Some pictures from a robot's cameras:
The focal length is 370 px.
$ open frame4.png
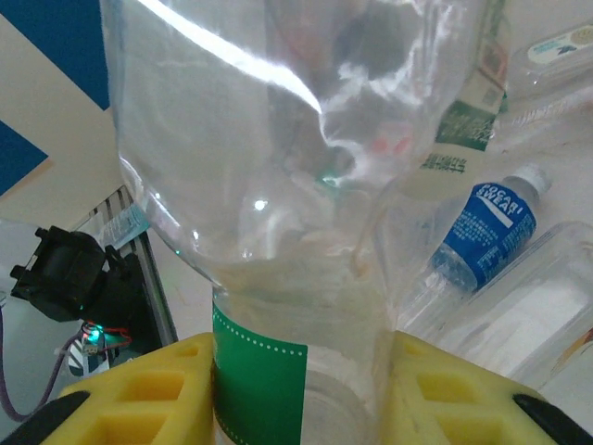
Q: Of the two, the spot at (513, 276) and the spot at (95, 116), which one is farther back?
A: the spot at (95, 116)
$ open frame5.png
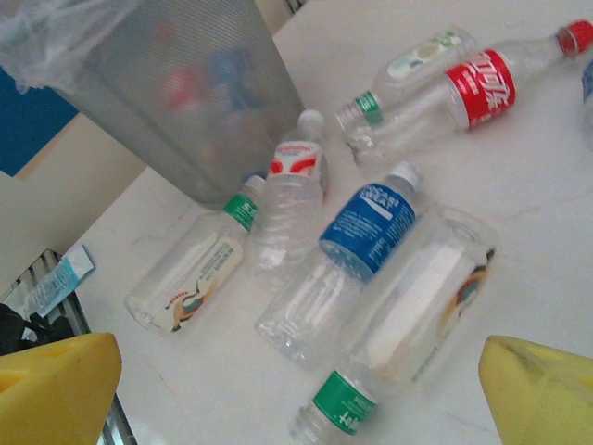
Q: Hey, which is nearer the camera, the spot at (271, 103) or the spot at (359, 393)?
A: the spot at (359, 393)
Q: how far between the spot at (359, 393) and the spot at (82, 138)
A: about 646 mm
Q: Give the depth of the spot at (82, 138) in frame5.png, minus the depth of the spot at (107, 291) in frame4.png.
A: 224 mm
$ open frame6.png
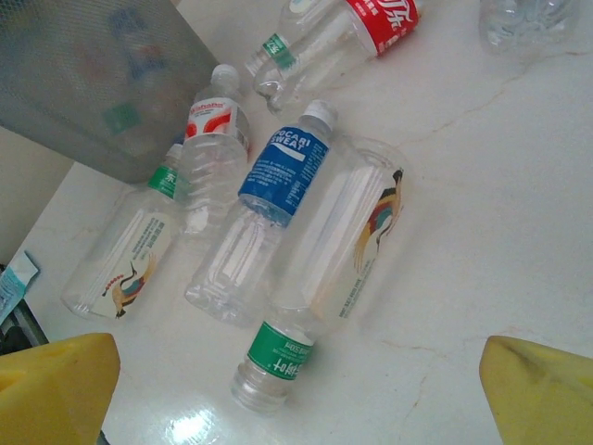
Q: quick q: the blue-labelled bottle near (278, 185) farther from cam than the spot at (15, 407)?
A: yes
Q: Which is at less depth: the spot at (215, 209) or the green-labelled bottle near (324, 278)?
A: the green-labelled bottle near (324, 278)
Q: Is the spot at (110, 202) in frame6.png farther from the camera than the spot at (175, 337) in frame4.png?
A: yes
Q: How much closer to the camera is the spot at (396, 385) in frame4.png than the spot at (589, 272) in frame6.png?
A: 144 mm
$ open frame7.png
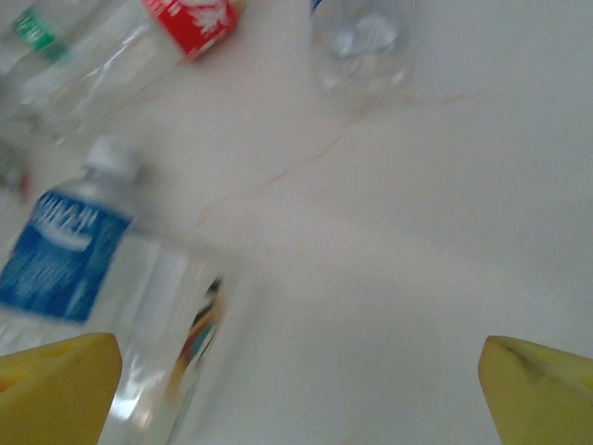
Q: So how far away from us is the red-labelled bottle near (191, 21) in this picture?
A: about 229 mm
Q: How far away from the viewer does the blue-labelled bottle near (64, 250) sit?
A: about 201 mm
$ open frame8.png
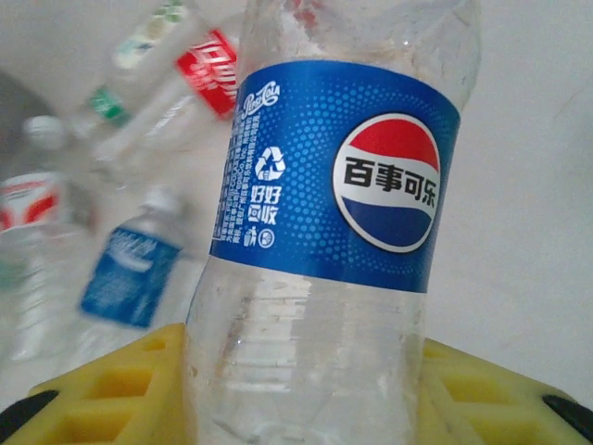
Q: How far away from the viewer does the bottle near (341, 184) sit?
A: about 68 mm
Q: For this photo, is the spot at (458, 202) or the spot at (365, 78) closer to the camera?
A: the spot at (365, 78)
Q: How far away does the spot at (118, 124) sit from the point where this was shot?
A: about 326 mm
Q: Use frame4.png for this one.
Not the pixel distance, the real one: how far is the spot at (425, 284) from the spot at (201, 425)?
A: about 236 mm
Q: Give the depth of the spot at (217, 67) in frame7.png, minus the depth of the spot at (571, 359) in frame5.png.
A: 193 mm
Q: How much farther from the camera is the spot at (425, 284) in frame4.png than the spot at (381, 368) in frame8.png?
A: 205 mm
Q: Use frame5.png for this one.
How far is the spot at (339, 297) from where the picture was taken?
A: about 287 mm
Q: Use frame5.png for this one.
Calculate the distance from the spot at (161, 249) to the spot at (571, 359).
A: about 504 mm
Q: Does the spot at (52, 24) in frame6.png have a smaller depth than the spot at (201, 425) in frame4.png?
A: no
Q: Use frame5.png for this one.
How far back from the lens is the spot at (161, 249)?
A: about 516 mm
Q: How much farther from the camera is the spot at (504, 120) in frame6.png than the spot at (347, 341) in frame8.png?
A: 211 mm
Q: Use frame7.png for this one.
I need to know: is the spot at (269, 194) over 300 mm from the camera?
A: no
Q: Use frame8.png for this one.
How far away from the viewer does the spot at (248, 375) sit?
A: about 63 mm
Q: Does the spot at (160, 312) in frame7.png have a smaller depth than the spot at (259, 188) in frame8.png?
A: no
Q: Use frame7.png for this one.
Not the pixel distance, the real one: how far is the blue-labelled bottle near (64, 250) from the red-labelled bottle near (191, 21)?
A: about 159 mm
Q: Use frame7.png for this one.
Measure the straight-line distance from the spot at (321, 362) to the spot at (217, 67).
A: about 219 mm
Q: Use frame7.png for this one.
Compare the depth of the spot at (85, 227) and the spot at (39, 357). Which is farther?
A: the spot at (85, 227)
